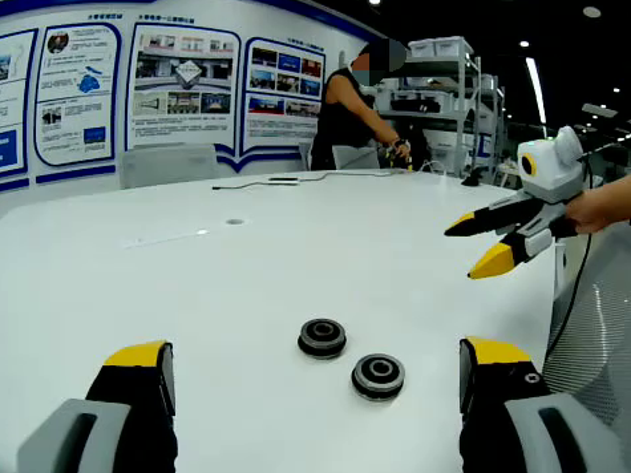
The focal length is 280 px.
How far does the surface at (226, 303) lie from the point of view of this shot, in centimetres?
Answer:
31cm.
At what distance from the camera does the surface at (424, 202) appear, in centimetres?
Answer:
88cm.
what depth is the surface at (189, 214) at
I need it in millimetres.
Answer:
630mm.
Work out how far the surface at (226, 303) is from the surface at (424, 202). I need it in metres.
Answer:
0.75m.
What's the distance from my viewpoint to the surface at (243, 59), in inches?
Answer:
79in.
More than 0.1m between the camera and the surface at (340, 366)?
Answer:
Yes.
